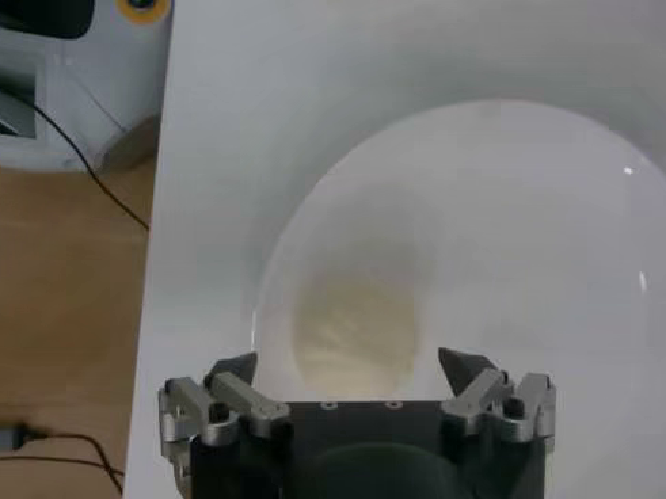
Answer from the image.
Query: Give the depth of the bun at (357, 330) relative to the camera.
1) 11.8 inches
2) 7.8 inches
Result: 1
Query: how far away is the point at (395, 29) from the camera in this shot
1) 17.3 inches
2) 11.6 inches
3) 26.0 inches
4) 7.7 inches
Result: 2
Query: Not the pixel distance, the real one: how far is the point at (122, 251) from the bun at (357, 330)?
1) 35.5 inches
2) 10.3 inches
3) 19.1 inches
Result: 1
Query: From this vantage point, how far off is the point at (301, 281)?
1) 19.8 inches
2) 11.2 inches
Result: 2
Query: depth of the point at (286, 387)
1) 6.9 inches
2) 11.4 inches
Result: 2
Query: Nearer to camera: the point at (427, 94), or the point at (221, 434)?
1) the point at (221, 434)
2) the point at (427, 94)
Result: 1
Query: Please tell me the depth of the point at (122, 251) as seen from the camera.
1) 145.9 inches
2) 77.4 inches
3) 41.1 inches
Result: 3
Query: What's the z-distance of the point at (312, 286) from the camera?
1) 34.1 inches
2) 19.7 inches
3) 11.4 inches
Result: 3
